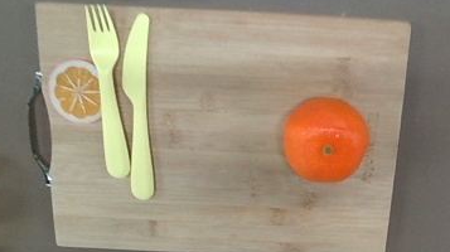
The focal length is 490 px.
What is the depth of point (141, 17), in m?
0.420
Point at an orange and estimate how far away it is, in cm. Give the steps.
Location: (328, 136)
Endpoints: (327, 97), (327, 182)
Span in the image = 182 - 97 = 85 px
Real span ≈ 7.1 cm
Depth = focal length * real span / span in the image = 490 * 7.1 / 85 = 40.9 cm
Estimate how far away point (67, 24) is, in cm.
42.2
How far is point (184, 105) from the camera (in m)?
0.443
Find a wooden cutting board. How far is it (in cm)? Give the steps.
Location: (230, 73)
Endpoints: (51, 124), (397, 140)
Span in the image = sqrt((397 - 51)^2 + (140 - 124)^2) = 346 px
Real span ≈ 32.0 cm
Depth = focal length * real span / span in the image = 490 * 32.0 / 346 = 45.3 cm
